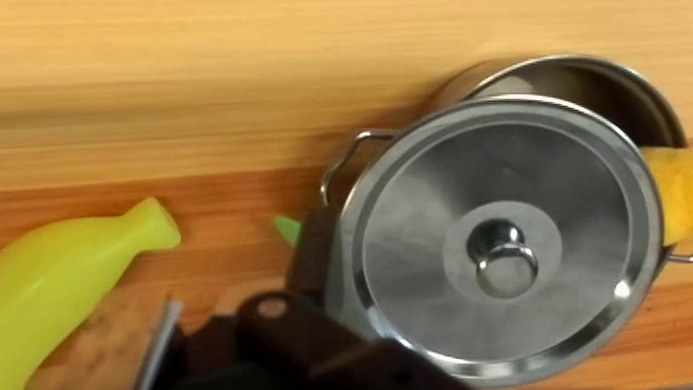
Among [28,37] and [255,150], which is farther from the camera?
[255,150]

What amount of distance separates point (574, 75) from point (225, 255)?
0.436 ft

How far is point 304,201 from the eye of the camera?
0.259 metres

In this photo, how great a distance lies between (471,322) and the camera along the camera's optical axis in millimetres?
207

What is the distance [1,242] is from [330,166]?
0.346 feet

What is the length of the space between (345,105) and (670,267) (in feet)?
0.503

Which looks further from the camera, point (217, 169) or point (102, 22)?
point (217, 169)

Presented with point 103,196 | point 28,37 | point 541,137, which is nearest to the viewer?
point 541,137

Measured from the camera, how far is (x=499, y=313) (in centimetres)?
20.7

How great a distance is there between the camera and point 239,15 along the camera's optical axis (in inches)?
9.14

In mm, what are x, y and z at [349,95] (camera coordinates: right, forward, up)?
(1, 248, 33)

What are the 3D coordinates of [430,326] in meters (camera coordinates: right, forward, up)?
(0.024, 0.207, -0.036)

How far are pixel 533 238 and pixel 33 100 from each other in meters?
0.154

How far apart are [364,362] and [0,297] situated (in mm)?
159

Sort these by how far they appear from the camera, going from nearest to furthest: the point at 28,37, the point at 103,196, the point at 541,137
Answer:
the point at 541,137 → the point at 28,37 → the point at 103,196

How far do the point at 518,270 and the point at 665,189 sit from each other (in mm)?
49

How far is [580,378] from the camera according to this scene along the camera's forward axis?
308 mm

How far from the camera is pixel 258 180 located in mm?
254

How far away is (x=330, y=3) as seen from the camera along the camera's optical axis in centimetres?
23.5

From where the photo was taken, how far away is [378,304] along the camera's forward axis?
0.202 meters

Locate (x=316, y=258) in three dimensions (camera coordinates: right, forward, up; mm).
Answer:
(-5, 135, -11)

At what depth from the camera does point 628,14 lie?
0.252 meters
